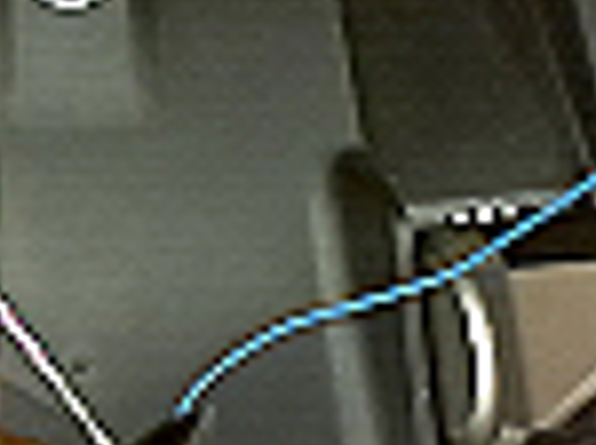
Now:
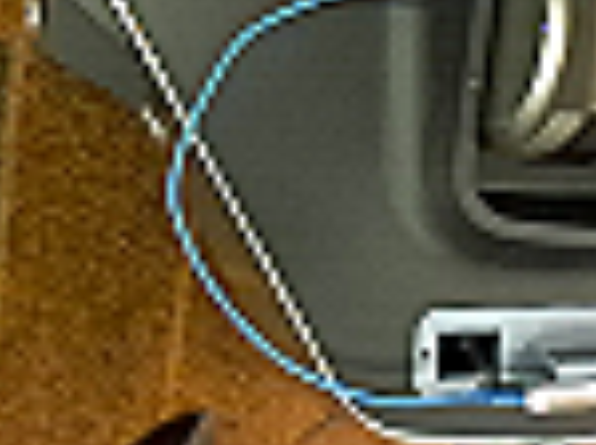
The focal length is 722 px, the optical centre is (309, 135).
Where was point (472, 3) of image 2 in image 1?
[403, 316]
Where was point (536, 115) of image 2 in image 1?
[487, 425]
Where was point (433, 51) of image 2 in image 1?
[376, 368]
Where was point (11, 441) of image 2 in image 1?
out of view
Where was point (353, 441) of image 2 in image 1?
out of view
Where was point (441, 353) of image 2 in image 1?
out of view
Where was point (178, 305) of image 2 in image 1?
out of view
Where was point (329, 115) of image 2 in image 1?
out of view
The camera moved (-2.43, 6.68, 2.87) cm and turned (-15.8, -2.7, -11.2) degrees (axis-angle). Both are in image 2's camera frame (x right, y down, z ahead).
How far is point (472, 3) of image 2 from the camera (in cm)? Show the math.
Same point in image 1: (403, 316)
Lens distortion: small
With the camera's turn undone = (403, 316) rotated by (15.8, 2.7, 11.2) degrees = (417, 132)
Parallax in y = 132 − 3 = 129 px
Pixels from centre = 132 − 135 = -3 px
Depth = (focal length × move down − pixels from centre × move ahead) / parallax = (722 × 6.68 − (-3) × 2.87) / 129 = (4822.96 − (-8.61)) / 129 = 4831.57 / 129 = 37.5 cm
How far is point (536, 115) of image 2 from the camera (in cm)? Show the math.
Same point in image 1: (487, 425)
Lens distortion: small
With the camera's turn undone = (487, 425) rotated by (15.8, 2.7, 11.2) degrees = (471, 245)
Parallax in y = 245 − 115 = 130 px
Pixels from centre = 245 − 135 = 110 px
Depth = (focal length × move down − pixels from centre × move ahead) / parallax = (722 × 6.68 − 110 × 2.87) / 130 = (4822.96 − 315.7) / 130 = 4507.26 / 130 = 34.7 cm
